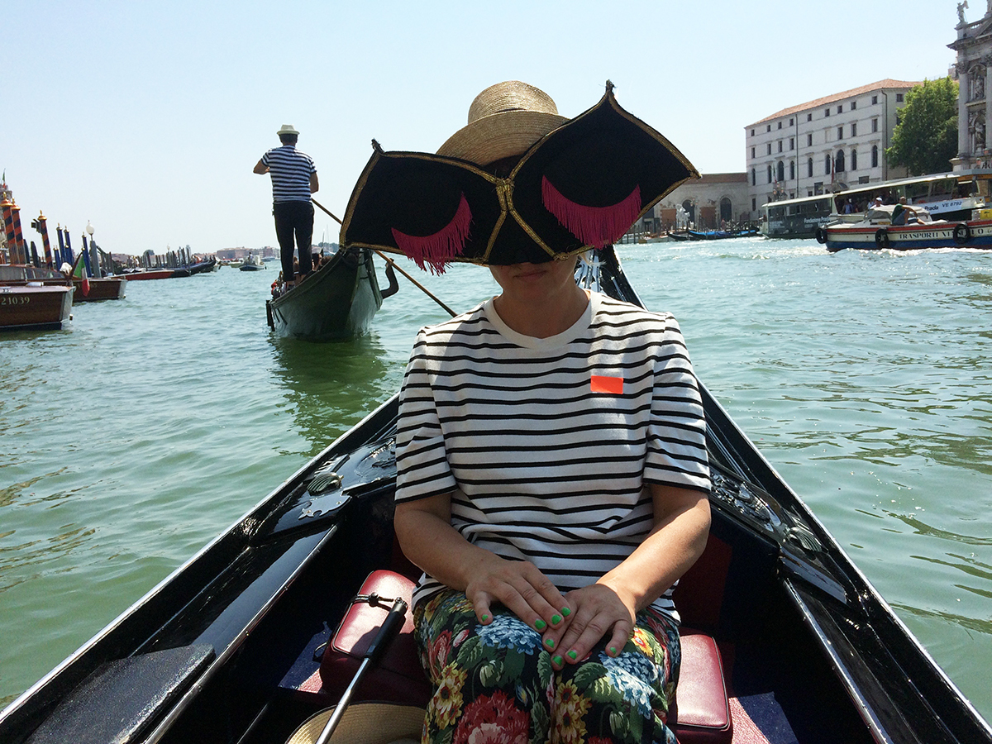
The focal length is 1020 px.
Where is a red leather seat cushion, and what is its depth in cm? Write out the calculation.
Position in the image: (358, 640)
Endpoints: (376, 571), (377, 699)
Size in pixels = sqrt((377 - 376)^2 + (699 - 571)^2) = 128 px
Physical size ≈ 19.2 cm
Depth = focal length * physical size / size in pixels = 1020 * 19.2 / 128 = 153.0 cm
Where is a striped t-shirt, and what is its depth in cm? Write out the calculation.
Position in the image: (550, 436)
Endpoints: (396, 438), (705, 430)
Size in pixels = sqrt((705 - 396)^2 + (438 - 430)^2) = 309 px
Physical size ≈ 43.6 cm
Depth = focal length * physical size / size in pixels = 1020 * 43.6 / 309 = 143.9 cm
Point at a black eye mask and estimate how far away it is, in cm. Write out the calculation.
Position in the image: (524, 202)
Endpoints: (342, 229), (690, 164)
Size in pixels = sqrt((690 - 342)^2 + (229 - 164)^2) = 354 px
Physical size ≈ 48.1 cm
Depth = focal length * physical size / size in pixels = 1020 * 48.1 / 354 = 138.6 cm
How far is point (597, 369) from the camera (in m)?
1.449
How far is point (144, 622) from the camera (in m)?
1.476
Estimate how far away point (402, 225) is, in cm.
145.0
